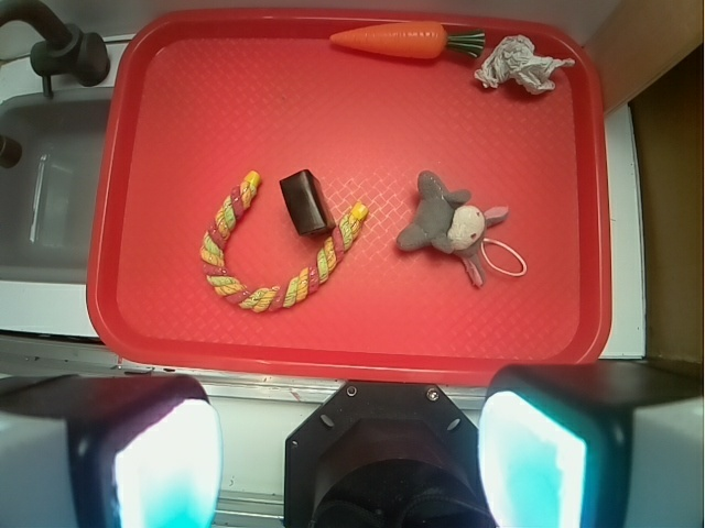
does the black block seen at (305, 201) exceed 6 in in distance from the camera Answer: yep
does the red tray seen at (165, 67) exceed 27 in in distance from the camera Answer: nope
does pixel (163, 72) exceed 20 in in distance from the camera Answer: nope
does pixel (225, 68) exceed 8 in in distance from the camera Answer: yep
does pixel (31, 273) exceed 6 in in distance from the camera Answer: yep
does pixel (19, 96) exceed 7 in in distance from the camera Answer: yep
